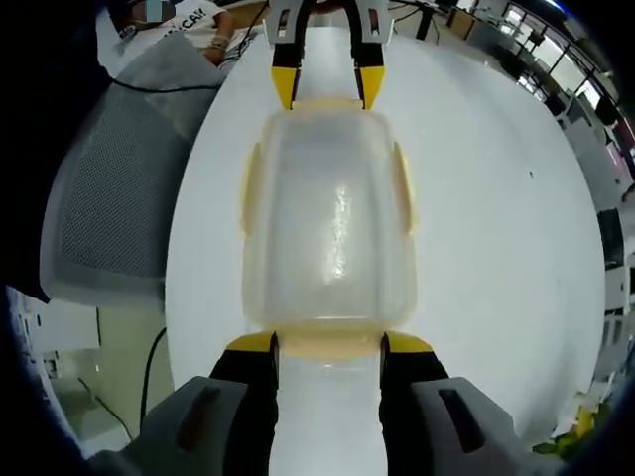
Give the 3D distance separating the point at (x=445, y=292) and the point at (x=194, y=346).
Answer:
Approx. 28.2 cm
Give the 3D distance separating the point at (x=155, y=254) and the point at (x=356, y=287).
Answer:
Approx. 26.0 cm
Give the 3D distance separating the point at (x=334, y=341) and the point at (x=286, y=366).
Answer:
Approx. 10.3 cm
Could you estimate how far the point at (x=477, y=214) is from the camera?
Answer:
Approx. 21.7 cm
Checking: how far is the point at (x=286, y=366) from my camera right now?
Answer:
Approx. 17.8 cm
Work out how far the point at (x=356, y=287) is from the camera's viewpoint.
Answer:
Approx. 18.2 cm
